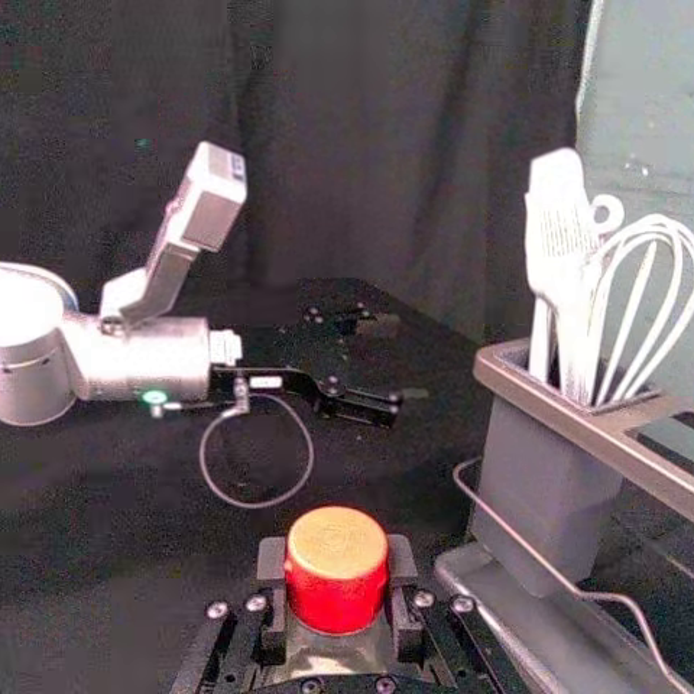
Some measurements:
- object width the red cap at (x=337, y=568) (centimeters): 2.5
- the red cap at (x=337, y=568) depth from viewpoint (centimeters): 13.1
